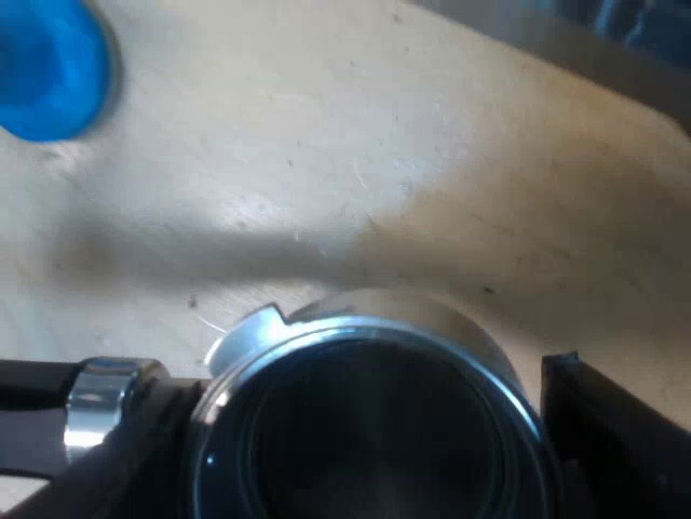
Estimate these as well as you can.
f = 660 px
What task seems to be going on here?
Handling a coffee portafilter
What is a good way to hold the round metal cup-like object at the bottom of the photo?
By its handle, kept level
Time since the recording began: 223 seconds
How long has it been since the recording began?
It has been 223 seconds since the recording began.
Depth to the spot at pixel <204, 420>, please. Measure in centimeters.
9.9
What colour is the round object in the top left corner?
Blue
